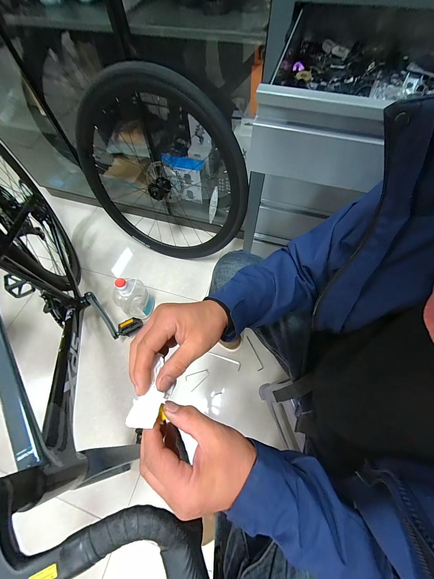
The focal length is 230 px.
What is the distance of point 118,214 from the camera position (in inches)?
40.54

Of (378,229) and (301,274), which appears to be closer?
(378,229)

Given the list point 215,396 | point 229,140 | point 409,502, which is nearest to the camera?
point 409,502

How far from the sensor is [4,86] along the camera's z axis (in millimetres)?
872

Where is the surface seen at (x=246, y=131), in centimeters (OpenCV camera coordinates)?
(10.5, -55.1, 79.7)

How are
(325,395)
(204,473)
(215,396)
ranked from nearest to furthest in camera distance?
(204,473)
(325,395)
(215,396)

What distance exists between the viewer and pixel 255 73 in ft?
2.37

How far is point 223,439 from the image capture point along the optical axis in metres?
0.24

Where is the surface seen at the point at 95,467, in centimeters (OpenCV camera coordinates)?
(-25.2, 36.8, 47.2)

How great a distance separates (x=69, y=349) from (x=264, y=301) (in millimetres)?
577

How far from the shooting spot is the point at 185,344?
11.04 inches

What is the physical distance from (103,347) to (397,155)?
3.263 feet

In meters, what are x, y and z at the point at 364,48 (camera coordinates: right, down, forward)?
(0.299, -0.487, 0.461)

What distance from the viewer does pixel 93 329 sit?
947 mm

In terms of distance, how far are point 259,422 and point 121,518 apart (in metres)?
0.60

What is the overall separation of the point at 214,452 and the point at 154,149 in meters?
1.07

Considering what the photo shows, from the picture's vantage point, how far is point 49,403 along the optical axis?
0.48 meters

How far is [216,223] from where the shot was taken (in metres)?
1.11

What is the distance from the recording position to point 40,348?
97.7 cm

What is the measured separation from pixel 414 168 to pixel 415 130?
2.7 centimetres

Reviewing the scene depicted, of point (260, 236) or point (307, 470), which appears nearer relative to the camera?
point (307, 470)

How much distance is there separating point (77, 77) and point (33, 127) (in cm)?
157.5

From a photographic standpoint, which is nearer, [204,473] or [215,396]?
[204,473]
